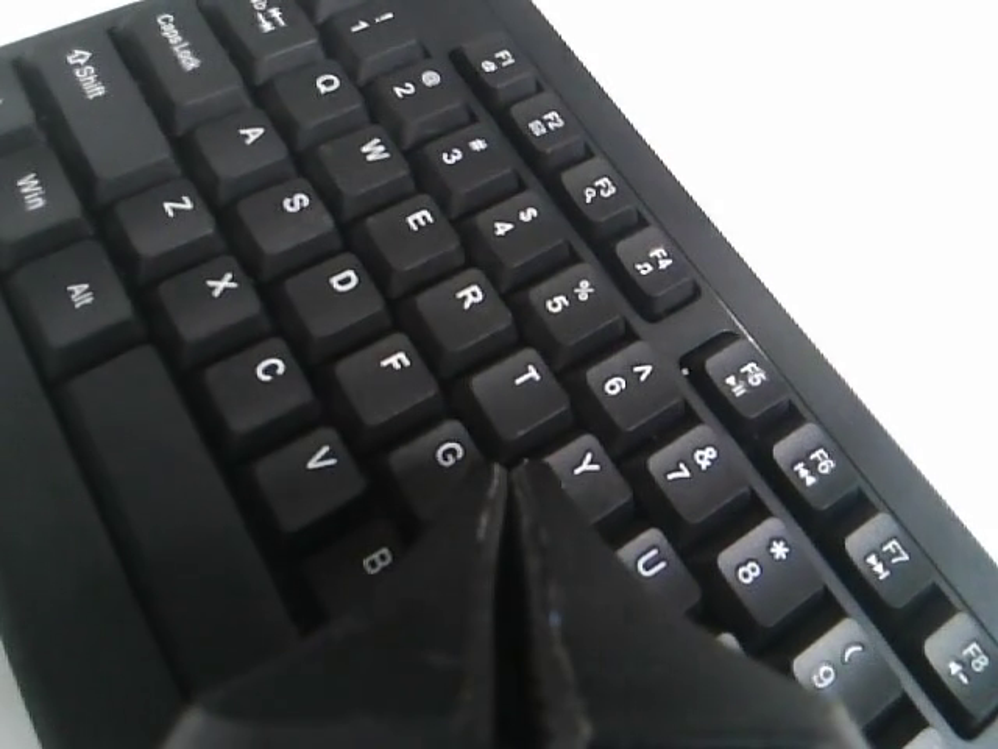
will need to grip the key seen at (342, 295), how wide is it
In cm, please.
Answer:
1.7 centimetres
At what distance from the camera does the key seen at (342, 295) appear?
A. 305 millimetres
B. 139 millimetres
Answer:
B
